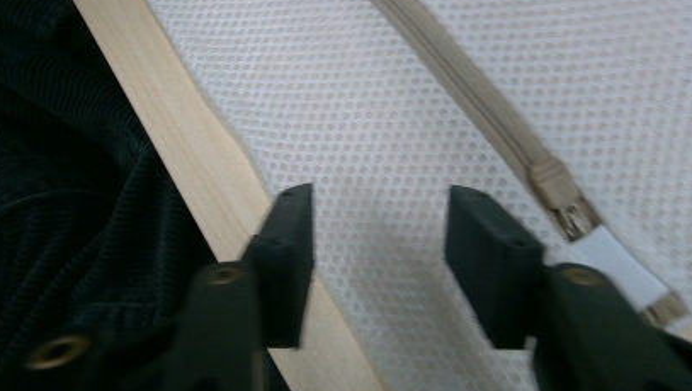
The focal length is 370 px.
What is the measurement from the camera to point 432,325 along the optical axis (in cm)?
12.2

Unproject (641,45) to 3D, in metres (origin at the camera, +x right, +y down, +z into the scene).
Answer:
(0.095, -0.048, 0.116)

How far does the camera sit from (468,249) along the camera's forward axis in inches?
3.27

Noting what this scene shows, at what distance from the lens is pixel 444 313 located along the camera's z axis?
0.122 metres

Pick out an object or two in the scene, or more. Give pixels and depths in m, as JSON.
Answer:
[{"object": "beige zipper", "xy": [490, 116], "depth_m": 0.124}]

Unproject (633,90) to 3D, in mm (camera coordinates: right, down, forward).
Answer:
(91, -33, 115)

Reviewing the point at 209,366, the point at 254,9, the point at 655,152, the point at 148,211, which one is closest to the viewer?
the point at 209,366

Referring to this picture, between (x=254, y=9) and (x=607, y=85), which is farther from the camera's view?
(x=254, y=9)

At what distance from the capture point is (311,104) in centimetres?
14.0

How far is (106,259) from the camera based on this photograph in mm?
169

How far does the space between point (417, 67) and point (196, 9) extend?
9.9cm

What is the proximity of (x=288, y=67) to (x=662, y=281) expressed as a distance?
144mm

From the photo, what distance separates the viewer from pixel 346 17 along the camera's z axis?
0.458 feet

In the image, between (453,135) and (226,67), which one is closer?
(453,135)

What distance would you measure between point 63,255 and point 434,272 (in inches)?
6.76

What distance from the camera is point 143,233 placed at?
0.577ft

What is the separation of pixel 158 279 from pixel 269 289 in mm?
117

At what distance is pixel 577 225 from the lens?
0.377 feet
